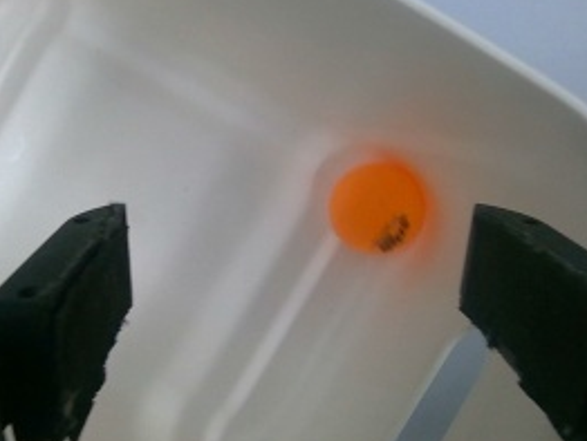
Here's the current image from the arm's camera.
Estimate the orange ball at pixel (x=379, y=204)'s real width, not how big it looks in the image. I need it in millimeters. 44 mm
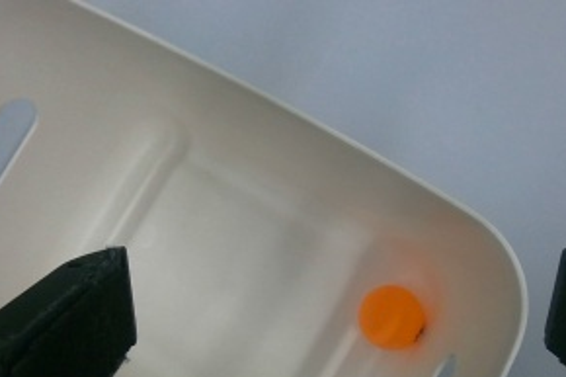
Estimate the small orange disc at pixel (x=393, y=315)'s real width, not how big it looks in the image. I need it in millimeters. 43 mm
